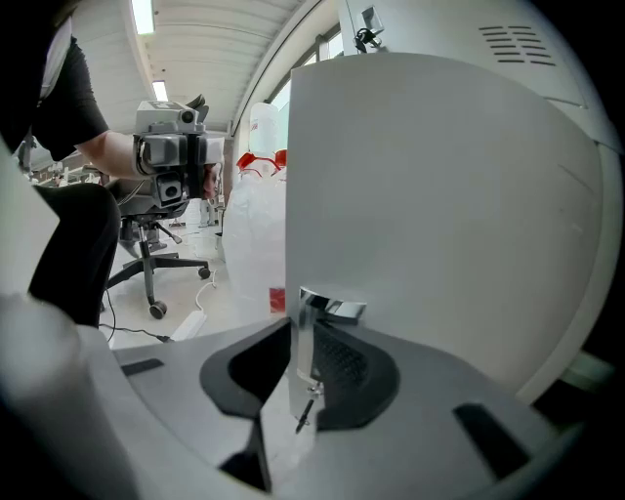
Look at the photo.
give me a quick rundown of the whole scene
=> A gripper with black finger pads is at a shiny metal handle on a large light grey panel. To the left, a person in dark clothes has a grey device with cameras at their hand, with an office chair behind it. The room is bright, with ceiling lights, windows and a pale floor.
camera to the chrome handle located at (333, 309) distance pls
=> 10 cm
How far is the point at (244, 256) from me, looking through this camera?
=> 25 cm
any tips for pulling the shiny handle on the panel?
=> Grip it firmly, pull slowly and steadily
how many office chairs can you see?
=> One
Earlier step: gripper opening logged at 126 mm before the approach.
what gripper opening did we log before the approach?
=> 126 mm
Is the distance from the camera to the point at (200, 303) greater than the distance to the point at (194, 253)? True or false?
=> False
